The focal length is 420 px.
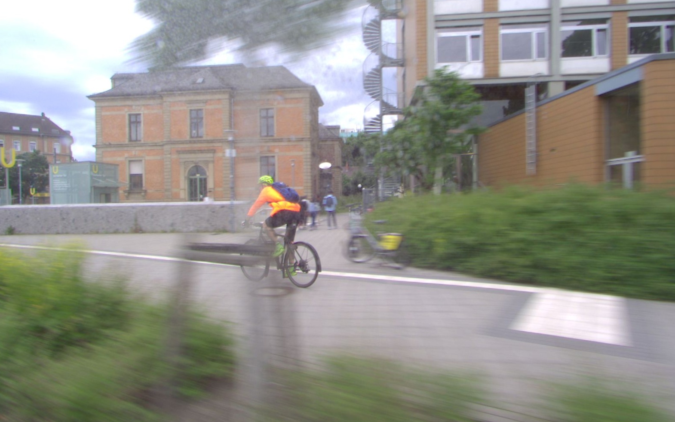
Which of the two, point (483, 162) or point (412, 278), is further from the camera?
point (483, 162)

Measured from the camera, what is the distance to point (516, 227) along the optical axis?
726 centimetres

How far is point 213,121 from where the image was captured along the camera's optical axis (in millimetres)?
36609

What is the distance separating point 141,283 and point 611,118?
1516 cm

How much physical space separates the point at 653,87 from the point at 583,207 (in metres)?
7.86

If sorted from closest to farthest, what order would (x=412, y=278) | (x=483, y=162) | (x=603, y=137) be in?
(x=412, y=278) < (x=603, y=137) < (x=483, y=162)

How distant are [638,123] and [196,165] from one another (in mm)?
32081

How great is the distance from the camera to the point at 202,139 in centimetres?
3668

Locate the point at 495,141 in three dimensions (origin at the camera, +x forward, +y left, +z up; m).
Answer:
(22.97, -8.52, 3.61)

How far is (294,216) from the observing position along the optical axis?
655 cm

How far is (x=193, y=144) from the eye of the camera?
36.8 meters

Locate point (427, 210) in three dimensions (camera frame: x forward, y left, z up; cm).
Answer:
(927, -195, 2)

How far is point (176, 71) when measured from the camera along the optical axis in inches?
101

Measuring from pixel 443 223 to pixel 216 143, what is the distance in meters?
31.2

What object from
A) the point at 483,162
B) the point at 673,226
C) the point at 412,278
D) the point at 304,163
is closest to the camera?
the point at 673,226

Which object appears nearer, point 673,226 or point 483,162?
point 673,226

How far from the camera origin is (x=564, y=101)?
644 inches

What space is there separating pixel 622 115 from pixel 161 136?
114 feet

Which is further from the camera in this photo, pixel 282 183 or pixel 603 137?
pixel 603 137

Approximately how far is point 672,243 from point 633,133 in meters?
10.9

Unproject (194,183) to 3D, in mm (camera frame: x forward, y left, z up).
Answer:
(41990, 14450, 2690)

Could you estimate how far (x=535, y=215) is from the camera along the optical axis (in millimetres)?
7445

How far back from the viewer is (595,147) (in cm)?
1454
